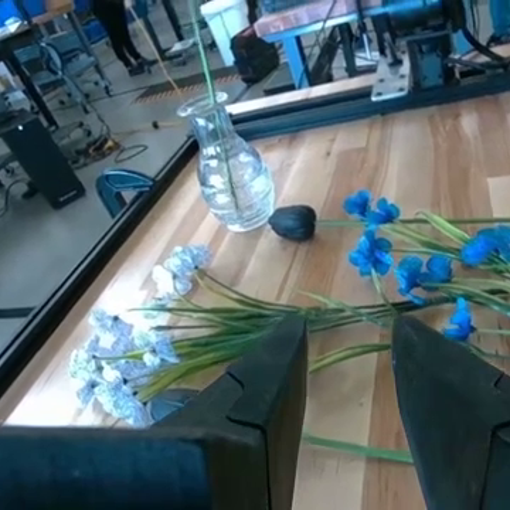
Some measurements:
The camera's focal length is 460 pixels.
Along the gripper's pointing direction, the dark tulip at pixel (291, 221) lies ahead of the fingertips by 32.1 cm.
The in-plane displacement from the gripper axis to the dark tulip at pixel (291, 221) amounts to 3.1 cm left and 5.9 cm down.
